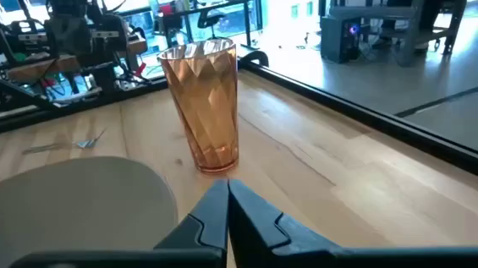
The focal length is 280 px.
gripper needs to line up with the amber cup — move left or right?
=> left
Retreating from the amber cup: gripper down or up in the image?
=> down
